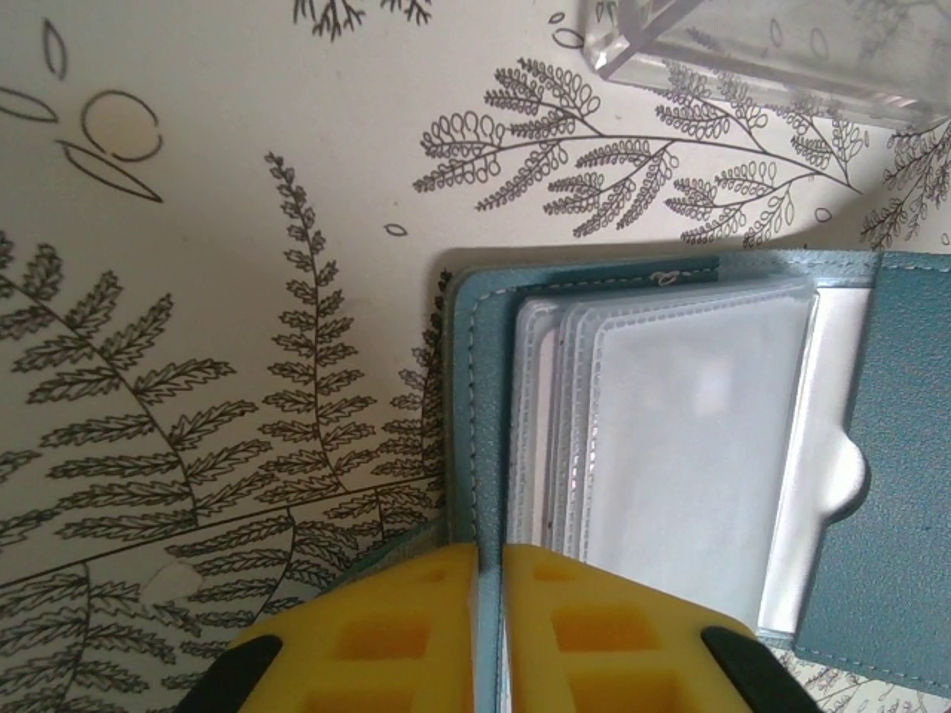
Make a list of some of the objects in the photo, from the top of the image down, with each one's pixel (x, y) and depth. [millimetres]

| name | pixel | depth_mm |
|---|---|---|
| clear plastic container | [887, 63] | 124 |
| teal leather card wallet | [858, 577] | 135 |

